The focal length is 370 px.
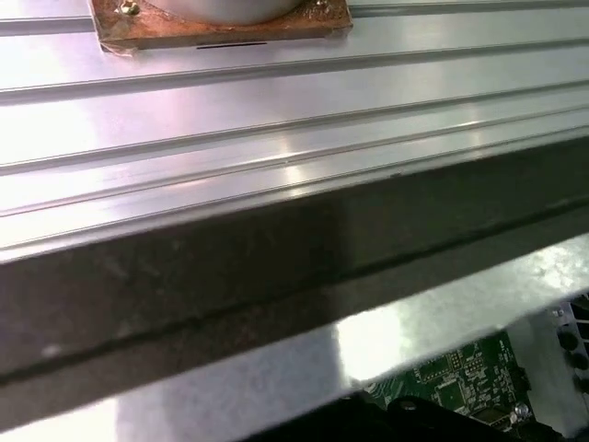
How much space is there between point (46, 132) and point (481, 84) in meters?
0.292

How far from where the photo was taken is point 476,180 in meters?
0.041

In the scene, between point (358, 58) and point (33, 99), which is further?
point (358, 58)

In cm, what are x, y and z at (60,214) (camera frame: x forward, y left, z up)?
(18.5, 11.9, 0.5)

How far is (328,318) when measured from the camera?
3.3 cm

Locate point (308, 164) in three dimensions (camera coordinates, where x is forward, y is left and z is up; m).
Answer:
(0.230, -0.010, 0.038)

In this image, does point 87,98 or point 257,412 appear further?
point 87,98

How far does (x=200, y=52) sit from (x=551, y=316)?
0.937 ft

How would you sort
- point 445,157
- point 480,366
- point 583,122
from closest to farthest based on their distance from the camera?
point 480,366, point 445,157, point 583,122

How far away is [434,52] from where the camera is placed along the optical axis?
0.268 meters

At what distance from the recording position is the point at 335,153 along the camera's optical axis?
236mm

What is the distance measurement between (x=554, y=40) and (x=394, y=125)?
185 mm

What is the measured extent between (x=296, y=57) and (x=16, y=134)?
0.538 feet

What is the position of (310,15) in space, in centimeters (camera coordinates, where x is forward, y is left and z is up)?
(23.3, -1.2, 13.5)

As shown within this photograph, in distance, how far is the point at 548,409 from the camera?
0.232 meters

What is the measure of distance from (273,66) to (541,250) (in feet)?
0.714

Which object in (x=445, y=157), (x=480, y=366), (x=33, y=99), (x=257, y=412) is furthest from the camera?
(x=445, y=157)

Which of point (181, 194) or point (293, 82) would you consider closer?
point (181, 194)

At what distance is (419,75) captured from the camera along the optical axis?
26.0 cm

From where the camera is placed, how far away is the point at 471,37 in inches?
11.04

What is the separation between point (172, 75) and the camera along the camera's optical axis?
21.0cm

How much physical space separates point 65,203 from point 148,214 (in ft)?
0.134

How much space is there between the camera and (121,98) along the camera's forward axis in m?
0.200
